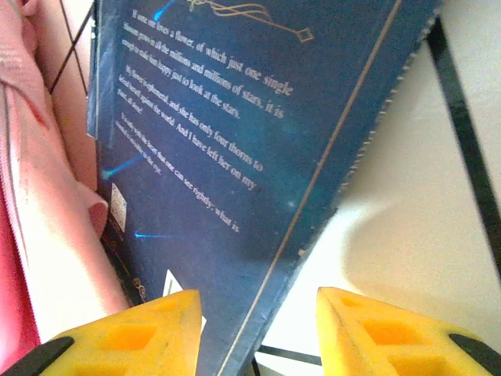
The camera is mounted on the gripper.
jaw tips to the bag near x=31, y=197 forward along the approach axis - 0.068 m
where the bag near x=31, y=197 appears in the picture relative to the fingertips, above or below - Above
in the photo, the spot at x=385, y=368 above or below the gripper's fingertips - Below
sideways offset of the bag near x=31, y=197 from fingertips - Left 0.112 m
